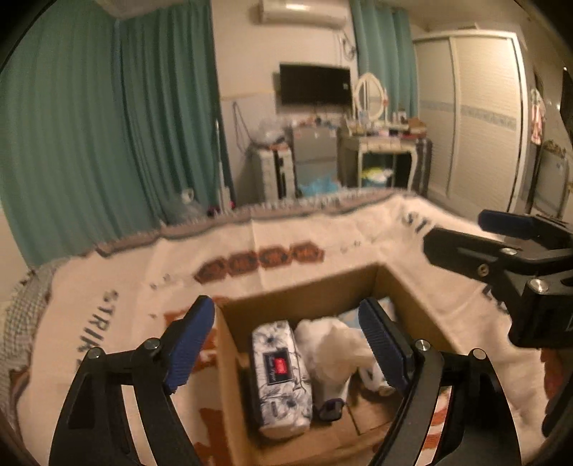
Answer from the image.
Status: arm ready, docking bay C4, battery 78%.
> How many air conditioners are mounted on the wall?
One
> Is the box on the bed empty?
No, the box has several items inside it.
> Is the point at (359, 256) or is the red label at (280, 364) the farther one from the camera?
I'd go with the point at (359, 256).
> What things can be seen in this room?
There is a bed with a patterned cream cover, an open box holding packaged items, green curtains, a wall-mounted screen, a dressing table with a mirror, a wardrobe and an air conditioner.
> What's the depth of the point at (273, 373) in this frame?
It's roughly 17.6 centimeters from the lens.
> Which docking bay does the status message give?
Bay C4
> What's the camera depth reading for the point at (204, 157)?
186.6 centimeters, roughly.
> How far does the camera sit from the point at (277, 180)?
It's about 170.5 centimeters away.
